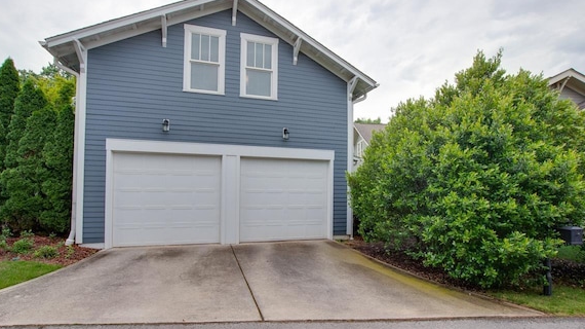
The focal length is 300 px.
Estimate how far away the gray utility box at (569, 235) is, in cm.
428.5
